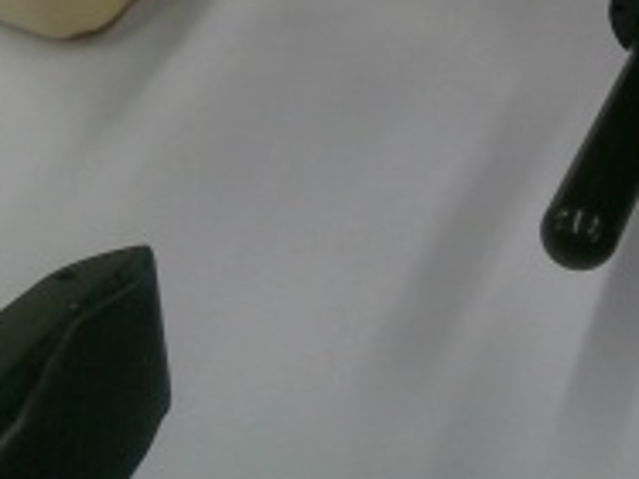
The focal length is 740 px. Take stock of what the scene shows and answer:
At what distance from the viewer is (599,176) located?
0.151 metres

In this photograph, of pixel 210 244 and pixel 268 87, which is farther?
pixel 268 87

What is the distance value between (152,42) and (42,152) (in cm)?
5.8

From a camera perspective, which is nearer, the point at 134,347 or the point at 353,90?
the point at 134,347

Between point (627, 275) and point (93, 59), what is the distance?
0.671ft

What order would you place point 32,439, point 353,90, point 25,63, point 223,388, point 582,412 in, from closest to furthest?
1. point 32,439
2. point 582,412
3. point 223,388
4. point 353,90
5. point 25,63

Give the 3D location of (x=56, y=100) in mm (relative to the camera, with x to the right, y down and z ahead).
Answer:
(-92, -49, 278)

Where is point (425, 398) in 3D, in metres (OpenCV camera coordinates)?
(0.029, 0.043, 0.199)

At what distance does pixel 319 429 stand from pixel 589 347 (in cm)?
7.7

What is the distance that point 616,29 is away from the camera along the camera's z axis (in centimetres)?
19.3

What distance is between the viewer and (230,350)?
216 mm

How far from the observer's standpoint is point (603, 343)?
199 millimetres

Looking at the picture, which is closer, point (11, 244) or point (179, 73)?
point (11, 244)

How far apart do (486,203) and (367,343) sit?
0.059 metres

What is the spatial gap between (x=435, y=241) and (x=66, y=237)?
0.381ft

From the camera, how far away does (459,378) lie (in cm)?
20.1

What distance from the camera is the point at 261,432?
202mm

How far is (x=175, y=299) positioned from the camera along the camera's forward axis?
0.748ft

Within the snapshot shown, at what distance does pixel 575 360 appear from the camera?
0.198 m

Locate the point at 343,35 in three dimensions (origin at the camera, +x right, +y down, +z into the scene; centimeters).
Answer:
(1.0, -7.6, 27.6)

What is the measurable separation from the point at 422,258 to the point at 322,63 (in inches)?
3.51

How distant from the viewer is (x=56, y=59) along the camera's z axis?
0.947 feet

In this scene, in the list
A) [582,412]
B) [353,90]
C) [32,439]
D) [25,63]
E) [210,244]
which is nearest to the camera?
[32,439]
